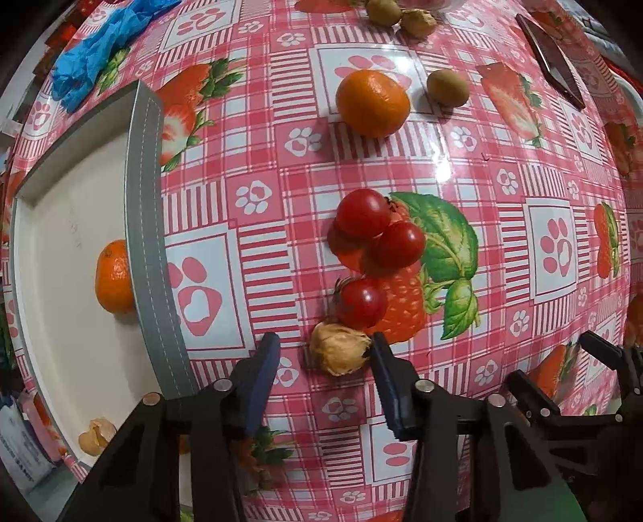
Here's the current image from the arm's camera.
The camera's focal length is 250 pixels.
does the green-brown kiwi located at (x=447, y=87) exceed 0.07m in distance from the camera
(yes/no)

Yes.

Which is the far one, the orange tangerine located at (x=372, y=102) or pixel (x=515, y=224)?

Pixel (x=515, y=224).

How far from pixel (x=515, y=224) is the tan husked fruit located at (x=340, y=348)?

0.134m.

How much farther off is pixel (x=288, y=394) than pixel (x=366, y=216)?

0.022m.

Along the viewing direction, how far away is pixel (x=500, y=183)?

0.121m.

the camera and the tan husked fruit located at (x=340, y=348) less than 0.06m apart? (yes/no)

No.

How far apart, point to point, are the green-brown kiwi located at (x=447, y=87) and the orange tangerine located at (x=372, y=102)?

0.059m.

